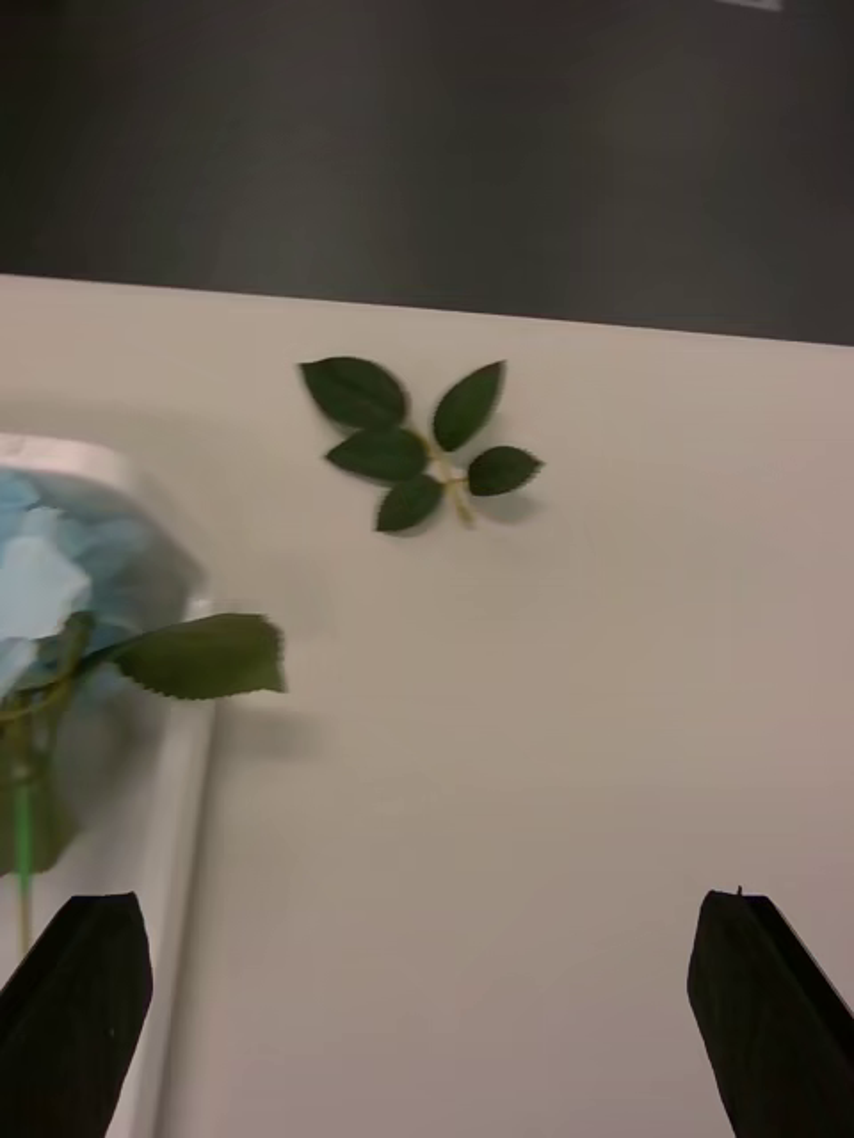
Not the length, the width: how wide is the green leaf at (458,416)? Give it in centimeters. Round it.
3 centimeters
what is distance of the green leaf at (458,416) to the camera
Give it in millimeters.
423 millimeters
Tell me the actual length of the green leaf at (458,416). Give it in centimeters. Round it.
6 centimeters
